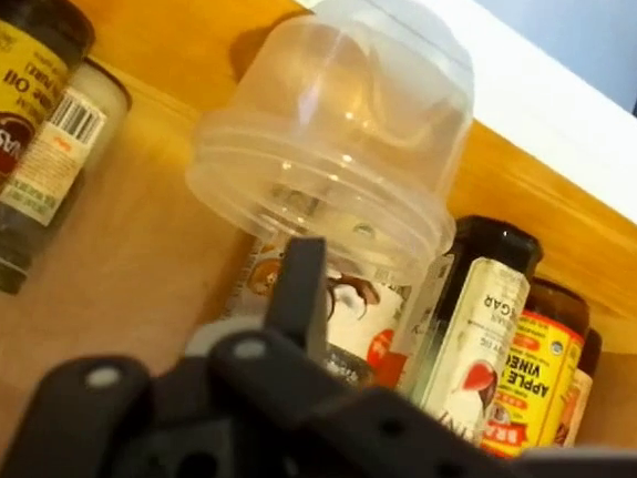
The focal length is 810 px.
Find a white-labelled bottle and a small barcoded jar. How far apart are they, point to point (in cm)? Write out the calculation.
White-labelled bottle: pixel (473, 341), depth ≈ 44.5 cm
Small barcoded jar: pixel (59, 162), depth ≈ 46.9 cm
Gap across the image ≈ 25.6 cm
Depth gap = 46.9 − 44.5 = 2.4 cm
Distance = √(gap across the image² + depth gap²) = √(25.6² + 2.4²) = 25.7 cm
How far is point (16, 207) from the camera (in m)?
0.453
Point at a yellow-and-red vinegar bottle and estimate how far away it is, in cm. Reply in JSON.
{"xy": [530, 383], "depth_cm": 50.8}
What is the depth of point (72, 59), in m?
0.429
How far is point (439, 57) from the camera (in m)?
0.357
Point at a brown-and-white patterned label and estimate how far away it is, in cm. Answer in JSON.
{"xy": [381, 329], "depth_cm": 48.2}
